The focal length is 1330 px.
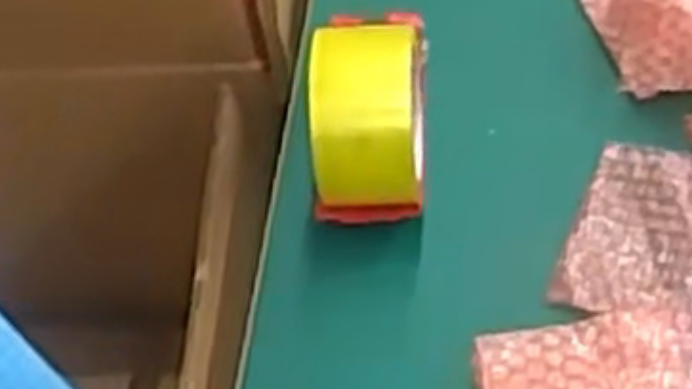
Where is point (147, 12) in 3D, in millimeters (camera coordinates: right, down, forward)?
(-125, -116, 862)

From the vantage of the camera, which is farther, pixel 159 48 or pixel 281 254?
pixel 159 48

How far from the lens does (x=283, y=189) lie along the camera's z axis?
0.795 m

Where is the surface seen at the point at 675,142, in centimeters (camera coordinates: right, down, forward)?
(19.4, -3.1, 77.4)

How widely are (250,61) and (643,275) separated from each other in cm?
30.6

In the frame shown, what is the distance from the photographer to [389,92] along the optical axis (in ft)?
2.409

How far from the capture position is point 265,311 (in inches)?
31.12

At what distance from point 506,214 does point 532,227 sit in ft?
0.071

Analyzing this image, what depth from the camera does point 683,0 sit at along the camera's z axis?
0.794 m

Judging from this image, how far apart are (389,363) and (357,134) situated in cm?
13.3

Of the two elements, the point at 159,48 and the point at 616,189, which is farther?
the point at 159,48

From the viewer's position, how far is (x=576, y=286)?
2.396ft

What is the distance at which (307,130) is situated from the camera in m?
0.755

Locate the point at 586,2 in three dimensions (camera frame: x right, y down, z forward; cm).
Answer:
(15.6, -12.5, 85.5)

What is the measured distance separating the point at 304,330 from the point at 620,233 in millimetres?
191

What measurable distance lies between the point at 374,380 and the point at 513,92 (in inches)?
8.73

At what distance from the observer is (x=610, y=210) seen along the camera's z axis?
758mm

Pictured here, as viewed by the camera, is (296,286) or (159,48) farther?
(159,48)

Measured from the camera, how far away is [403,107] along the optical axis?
73.5 cm

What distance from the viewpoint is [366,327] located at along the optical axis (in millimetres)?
776

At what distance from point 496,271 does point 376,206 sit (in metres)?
0.078
